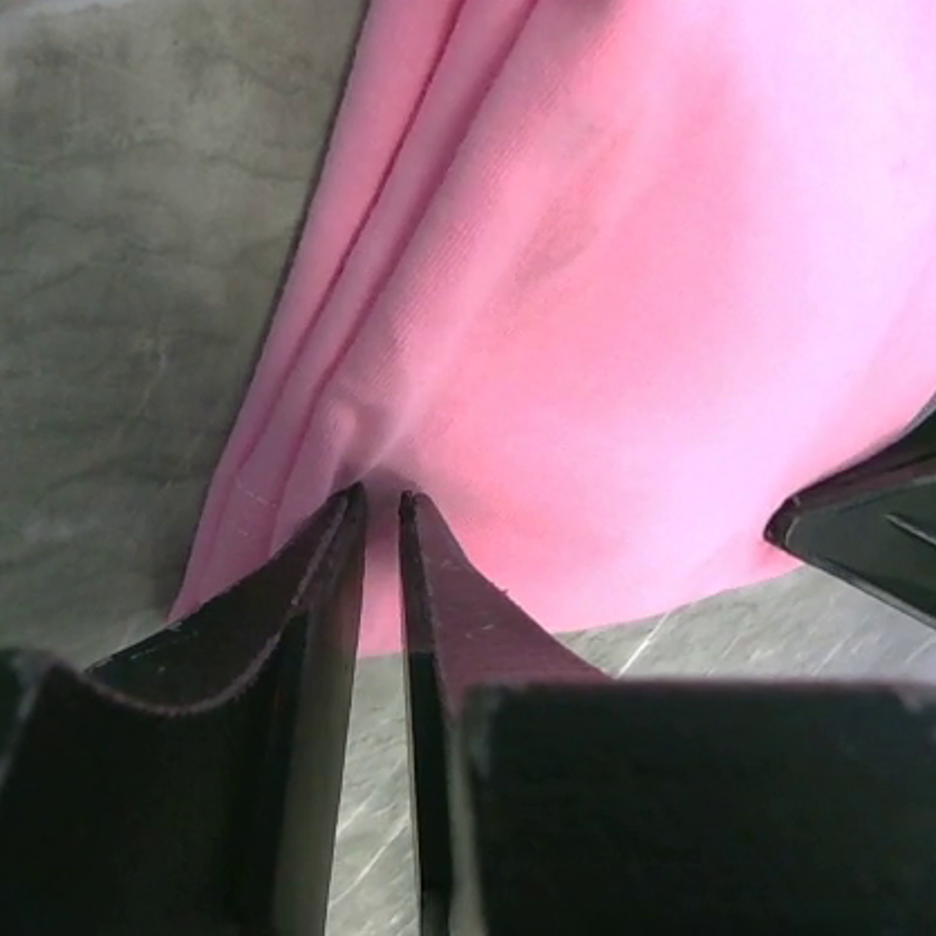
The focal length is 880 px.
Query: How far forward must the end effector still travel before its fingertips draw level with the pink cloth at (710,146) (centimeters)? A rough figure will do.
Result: Roughly 5 centimeters.
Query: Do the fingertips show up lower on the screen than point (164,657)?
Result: No.
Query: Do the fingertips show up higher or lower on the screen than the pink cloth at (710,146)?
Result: Lower.
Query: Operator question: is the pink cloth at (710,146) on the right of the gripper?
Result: Yes
